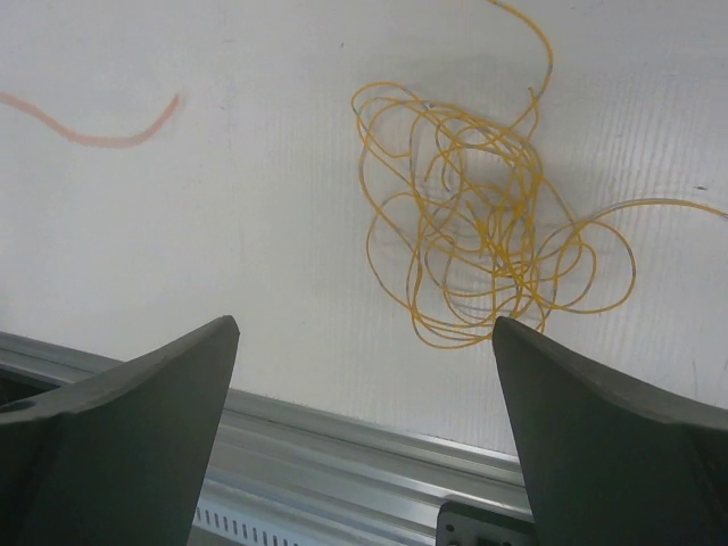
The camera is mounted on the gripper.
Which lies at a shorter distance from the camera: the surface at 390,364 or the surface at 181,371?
the surface at 181,371
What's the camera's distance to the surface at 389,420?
~332 mm
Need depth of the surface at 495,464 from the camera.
~311 mm
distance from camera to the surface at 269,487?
~392 mm
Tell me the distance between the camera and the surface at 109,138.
~361 mm
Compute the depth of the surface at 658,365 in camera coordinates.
~264 mm
